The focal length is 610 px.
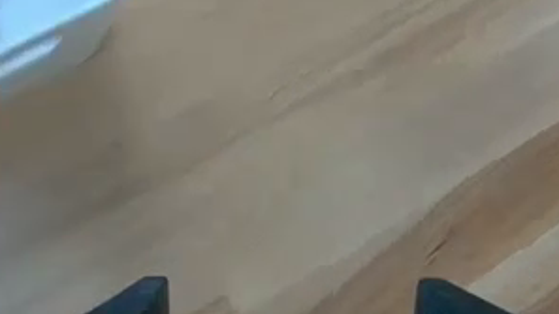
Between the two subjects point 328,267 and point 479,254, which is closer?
point 328,267

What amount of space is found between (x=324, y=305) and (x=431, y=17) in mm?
145

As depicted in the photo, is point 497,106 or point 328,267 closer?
point 328,267

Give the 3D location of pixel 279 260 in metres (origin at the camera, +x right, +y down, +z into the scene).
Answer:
(0.000, 0.045, 0.261)

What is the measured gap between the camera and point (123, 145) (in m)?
0.248

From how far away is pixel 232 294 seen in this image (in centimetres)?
25.3

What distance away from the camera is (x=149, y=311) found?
3.42 inches

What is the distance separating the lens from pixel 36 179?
236mm

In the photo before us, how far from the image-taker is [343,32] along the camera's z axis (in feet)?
0.932

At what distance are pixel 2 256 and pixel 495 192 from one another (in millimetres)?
223

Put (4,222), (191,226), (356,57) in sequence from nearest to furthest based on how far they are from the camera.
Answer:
(4,222) < (191,226) < (356,57)

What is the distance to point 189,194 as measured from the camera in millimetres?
253

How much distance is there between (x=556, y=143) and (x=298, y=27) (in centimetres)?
14.3

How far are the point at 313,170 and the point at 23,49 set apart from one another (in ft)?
0.447

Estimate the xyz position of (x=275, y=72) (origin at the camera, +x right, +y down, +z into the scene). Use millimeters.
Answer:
(-2, -37, 272)

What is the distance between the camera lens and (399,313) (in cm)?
27.5

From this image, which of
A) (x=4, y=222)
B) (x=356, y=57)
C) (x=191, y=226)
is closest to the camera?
(x=4, y=222)

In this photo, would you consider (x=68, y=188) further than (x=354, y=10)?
No

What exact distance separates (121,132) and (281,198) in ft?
0.240

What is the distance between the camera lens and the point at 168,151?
253 mm

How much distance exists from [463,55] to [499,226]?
8.4cm

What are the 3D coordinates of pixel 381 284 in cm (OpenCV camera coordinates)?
(4.5, 5.8, 27.4)

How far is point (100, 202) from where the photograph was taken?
24.2 centimetres
